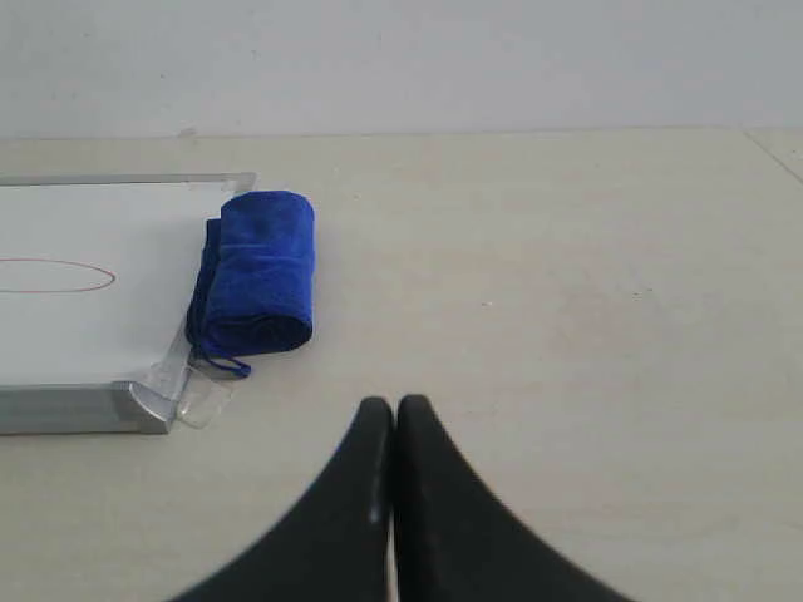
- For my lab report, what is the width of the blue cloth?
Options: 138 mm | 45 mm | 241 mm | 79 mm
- 79 mm
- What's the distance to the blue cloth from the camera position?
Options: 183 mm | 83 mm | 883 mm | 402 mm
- 402 mm
